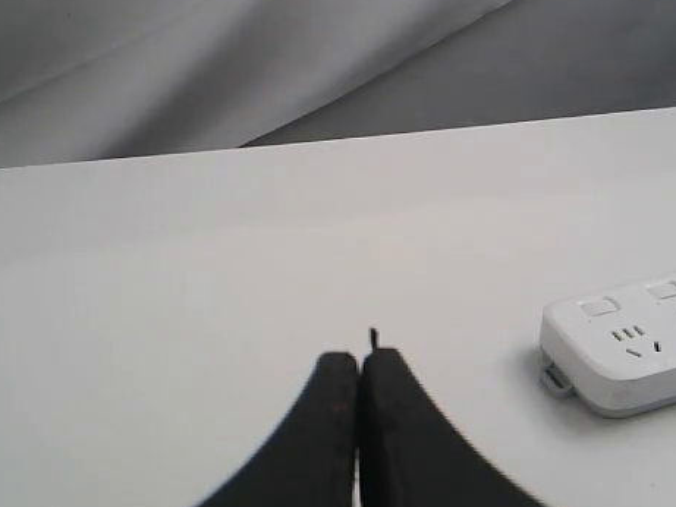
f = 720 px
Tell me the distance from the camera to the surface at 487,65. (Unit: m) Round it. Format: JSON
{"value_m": 1.02}
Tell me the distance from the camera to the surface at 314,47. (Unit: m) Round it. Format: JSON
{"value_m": 0.95}
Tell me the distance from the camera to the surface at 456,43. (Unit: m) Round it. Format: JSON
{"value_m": 0.99}
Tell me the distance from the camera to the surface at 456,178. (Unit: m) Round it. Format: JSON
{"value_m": 0.59}
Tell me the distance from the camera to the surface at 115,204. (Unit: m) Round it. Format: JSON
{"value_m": 0.59}
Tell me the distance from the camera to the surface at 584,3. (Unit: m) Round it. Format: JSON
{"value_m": 1.00}
